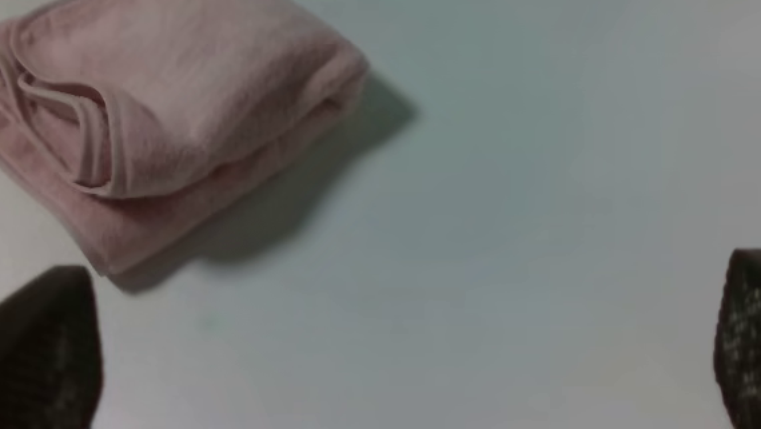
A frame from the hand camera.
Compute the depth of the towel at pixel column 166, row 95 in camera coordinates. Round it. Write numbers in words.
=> forty-three centimetres
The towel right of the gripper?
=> no
